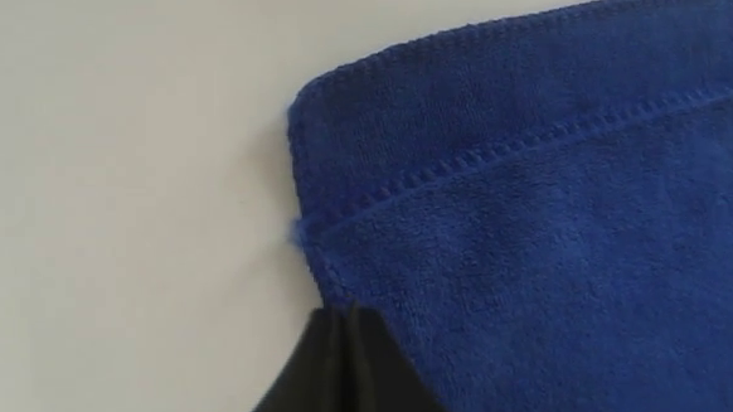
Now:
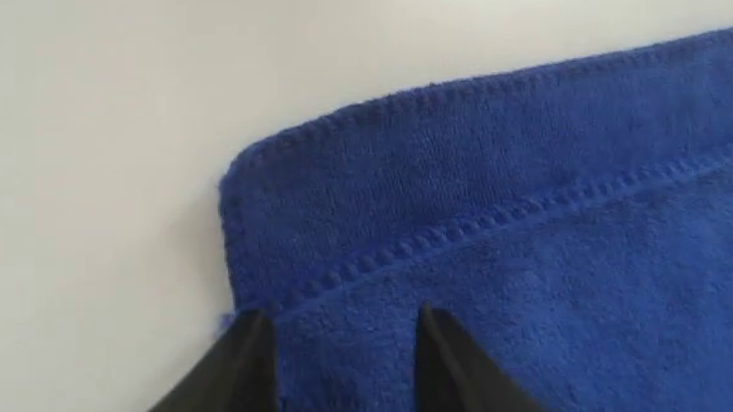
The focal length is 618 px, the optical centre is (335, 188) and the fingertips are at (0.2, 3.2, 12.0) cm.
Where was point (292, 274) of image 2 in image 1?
[349, 189]
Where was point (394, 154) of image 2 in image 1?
[435, 87]
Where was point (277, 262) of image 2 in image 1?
[335, 180]
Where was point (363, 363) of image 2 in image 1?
[411, 260]
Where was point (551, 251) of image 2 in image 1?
[574, 169]
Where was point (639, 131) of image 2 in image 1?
[657, 64]
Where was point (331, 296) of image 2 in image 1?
[382, 207]
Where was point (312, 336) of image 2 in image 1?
[367, 239]
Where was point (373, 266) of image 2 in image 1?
[417, 182]
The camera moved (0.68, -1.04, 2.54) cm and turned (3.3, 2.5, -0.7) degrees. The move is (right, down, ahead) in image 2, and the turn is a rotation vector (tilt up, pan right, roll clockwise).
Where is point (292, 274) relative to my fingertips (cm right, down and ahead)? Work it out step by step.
In image 1: (349, 189)
Lens distortion: small
Without the rotation = (349, 189) rotated by (-3.3, -2.5, 0.7) degrees = (322, 225)
Disparity in y = 225 - 274 = -49 px
Pixels from centre = 225 - 188 = 37 px
Depth = (focal length * move down - pixels from centre * move ahead) / disparity = (618 * (-1.04) - 37 * 2.54) / (-49) = (-642.72 - 93.98) / (-49) = -736.7 / (-49) = 15.0 cm
Right of the camera = (x - centre x) * depth / focal length = (292 - 335) * 15.0 / 618 = -1.0 cm
Down from the camera = (y - centre y) * depth / focal length = (274 - 188) * 15.0 / 618 = 2.1 cm
From the fingertips = (right, down, depth) - fingertips = (-1.0, 2.1, 15.0) - (0.2, 3.2, 12.0) = (-1.2, -1.1, 3.0) cm
Between the fingers? no
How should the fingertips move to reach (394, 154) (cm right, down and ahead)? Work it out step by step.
In image 1: (435, 87)
Lens distortion: small
Without the rotation = (435, 87) rotated by (-3.3, -2.5, 0.7) degrees = (408, 125)
Disparity in y = 125 - 154 = -29 px
Pixels from centre = 125 - 188 = -63 px
Depth = (focal length * move down - pixels from centre * move ahead) / disparity = (618 * (-1.04) - (-63) * 2.54) / (-29) = (-642.72 - (-160.02)) / (-29) = -482.7 / (-29) = 16.6 cm
Right of the camera = (x - centre x) * depth / focal length = (394 - 335) * 16.6 / 618 = 1.6 cm
Down from the camera = (y - centre y) * depth / focal length = (154 - 188) * 16.6 / 618 = -0.9 cm
From the fingertips = (right, down, depth) - fingertips = (1.6, -0.9, 16.6) - (0.2, 3.2, 12.0) = (1.4, -4.1, 4.6) cm
Between the fingers? no
